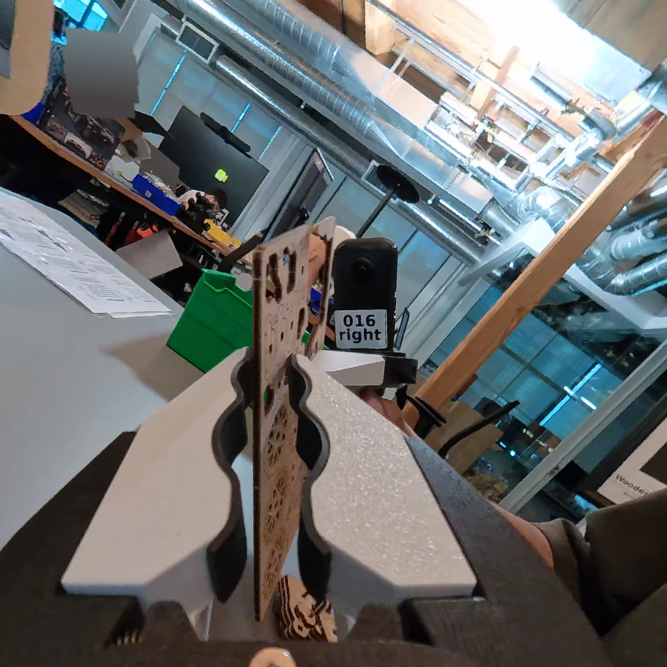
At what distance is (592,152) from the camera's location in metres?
2.981

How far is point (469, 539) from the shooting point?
7.0 cm

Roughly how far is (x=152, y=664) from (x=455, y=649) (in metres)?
0.040

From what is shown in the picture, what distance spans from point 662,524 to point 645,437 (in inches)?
19.22

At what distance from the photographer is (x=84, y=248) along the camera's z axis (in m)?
0.610

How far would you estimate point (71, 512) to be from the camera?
0.214 feet

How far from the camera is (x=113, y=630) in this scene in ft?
0.160

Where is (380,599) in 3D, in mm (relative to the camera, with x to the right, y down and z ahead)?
(7, 43, 61)

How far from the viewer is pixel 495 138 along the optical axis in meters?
4.403

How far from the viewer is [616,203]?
2864 mm

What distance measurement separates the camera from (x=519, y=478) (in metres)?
4.705

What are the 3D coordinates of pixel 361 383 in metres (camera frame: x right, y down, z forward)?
(0.012, 0.027, 0.204)

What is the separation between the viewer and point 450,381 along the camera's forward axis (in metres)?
2.907

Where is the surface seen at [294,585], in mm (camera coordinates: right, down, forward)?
(-24, 149, 220)

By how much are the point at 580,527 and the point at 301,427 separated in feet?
1.504
